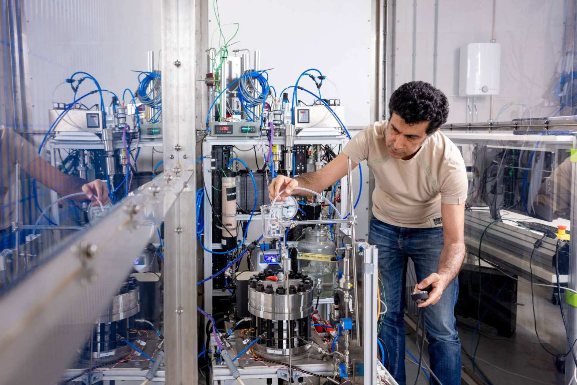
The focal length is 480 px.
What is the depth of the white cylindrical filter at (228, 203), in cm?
292.4
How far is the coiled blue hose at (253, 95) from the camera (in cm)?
314.3
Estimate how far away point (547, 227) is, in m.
2.229
